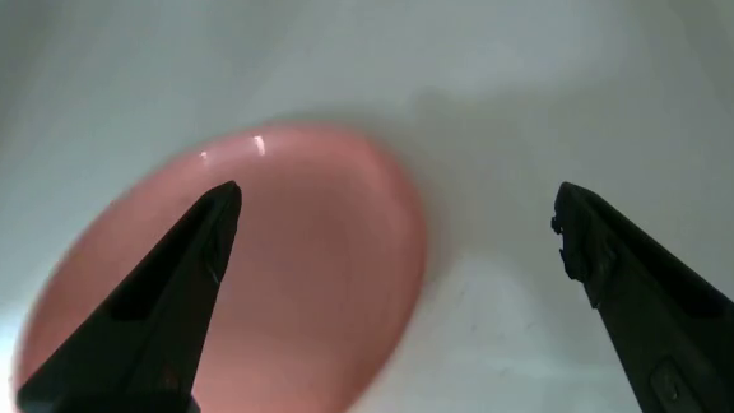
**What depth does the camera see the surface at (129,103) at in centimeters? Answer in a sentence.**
Along the camera's viewing axis, the surface at (129,103) is 28.5 cm out.

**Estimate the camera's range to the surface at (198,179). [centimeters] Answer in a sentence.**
The surface at (198,179) appears at a camera distance of 22.0 cm.

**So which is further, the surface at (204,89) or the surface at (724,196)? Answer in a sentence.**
Comparing the surface at (204,89) with the surface at (724,196), the object at greater depth is the surface at (204,89).

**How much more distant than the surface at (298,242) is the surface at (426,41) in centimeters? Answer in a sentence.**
Depth-wise, the surface at (426,41) exceeds the surface at (298,242) by 4.9 cm.

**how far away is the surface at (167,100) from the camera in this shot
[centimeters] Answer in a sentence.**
Measured from the camera, the surface at (167,100) is 27.5 cm away.

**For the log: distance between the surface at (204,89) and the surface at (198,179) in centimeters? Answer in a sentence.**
distance from the surface at (204,89) to the surface at (198,179) is roughly 8.0 cm

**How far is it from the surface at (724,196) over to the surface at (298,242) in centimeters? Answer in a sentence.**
In the real scene, the surface at (724,196) and the surface at (298,242) are separated by 16.4 cm, point to point.

